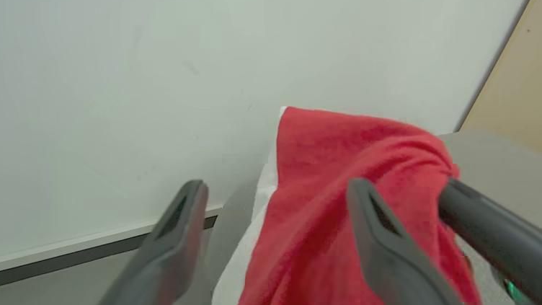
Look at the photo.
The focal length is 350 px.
**Please determine how far apart point column 101, row 171 and point column 65, row 70 are.
a) 201mm b) 839mm c) 411mm**
a

**what depth is point column 130, row 165 at
a) 693mm b) 379mm**
a

**How far is point column 421, row 103 located from point column 444, row 94?
a) 157mm b) 308mm**
a

**Estimate the distance between the camera and point column 189, row 158.
a) 774mm b) 498mm**
a

**How far away from the viewer does point column 421, row 103 sit?
a) 1312mm b) 517mm c) 824mm**
a

